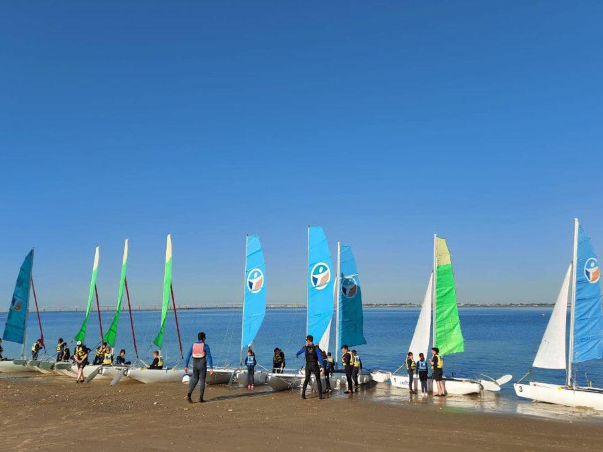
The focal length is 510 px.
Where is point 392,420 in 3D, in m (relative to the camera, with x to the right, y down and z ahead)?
(1.86, 3.99, 10.42)

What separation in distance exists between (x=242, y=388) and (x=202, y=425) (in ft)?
19.8

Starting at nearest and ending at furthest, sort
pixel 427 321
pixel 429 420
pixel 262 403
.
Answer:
1. pixel 429 420
2. pixel 262 403
3. pixel 427 321

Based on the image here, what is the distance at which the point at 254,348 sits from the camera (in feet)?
129

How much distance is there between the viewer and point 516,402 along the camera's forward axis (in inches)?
554

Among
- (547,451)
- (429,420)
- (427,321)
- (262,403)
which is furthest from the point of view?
(427,321)

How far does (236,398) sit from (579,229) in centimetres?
1065

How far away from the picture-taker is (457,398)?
14187mm

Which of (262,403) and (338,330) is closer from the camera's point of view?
(262,403)

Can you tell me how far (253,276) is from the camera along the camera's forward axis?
1785cm

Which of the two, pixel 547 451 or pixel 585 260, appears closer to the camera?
pixel 547 451

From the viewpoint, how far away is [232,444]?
813 cm

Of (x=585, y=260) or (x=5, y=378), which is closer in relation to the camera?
(x=585, y=260)

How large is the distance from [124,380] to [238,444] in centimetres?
1008

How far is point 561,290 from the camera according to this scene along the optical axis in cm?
1498

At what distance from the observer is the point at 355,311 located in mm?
18538

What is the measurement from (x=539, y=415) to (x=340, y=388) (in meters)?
5.84

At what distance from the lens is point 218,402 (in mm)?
12443

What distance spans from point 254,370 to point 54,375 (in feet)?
26.8

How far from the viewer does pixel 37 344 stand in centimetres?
2172

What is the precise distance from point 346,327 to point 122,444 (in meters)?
11.1

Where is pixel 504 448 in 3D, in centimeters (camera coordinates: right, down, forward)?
(326, 358, 816)

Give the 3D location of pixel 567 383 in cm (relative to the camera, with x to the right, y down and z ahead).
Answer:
(733, 434, 1402)
